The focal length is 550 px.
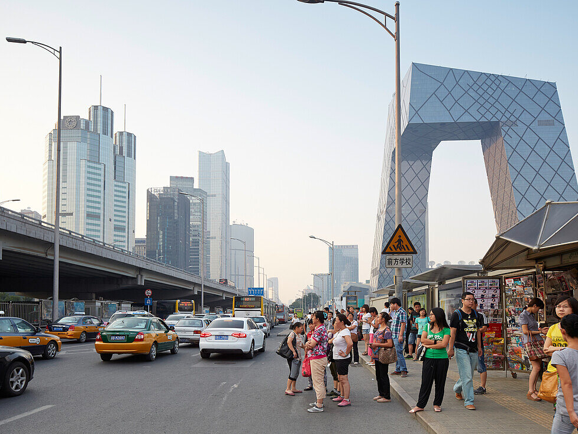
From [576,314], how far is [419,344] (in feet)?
13.5

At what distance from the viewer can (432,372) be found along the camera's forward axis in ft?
28.3

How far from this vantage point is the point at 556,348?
6919 millimetres

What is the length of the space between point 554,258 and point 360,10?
8.61 m

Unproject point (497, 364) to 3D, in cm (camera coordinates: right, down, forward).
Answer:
(464, 328, 1236)

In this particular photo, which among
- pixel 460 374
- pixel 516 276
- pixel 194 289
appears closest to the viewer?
pixel 460 374

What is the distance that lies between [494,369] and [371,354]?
141 inches

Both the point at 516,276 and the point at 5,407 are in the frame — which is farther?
the point at 516,276

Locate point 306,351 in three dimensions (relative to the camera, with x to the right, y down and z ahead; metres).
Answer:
(0.31, 2.44, 10.05)

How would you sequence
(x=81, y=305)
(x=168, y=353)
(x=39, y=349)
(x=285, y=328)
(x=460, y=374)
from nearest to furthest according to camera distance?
(x=460, y=374) → (x=39, y=349) → (x=168, y=353) → (x=81, y=305) → (x=285, y=328)

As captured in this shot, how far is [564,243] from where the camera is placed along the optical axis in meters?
8.68

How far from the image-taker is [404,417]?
8.84 meters

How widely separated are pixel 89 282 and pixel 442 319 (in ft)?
157

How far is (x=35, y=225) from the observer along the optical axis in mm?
31477

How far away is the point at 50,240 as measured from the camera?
108 ft

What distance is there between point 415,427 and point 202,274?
175 ft

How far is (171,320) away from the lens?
113ft

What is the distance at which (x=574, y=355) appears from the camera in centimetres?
478

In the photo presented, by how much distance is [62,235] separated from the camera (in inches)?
1391

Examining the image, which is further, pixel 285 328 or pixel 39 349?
pixel 285 328

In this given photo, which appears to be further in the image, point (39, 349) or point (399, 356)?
point (39, 349)

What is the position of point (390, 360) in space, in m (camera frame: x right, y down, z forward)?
(1.80, 2.55, 9.86)

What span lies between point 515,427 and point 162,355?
15.4 metres
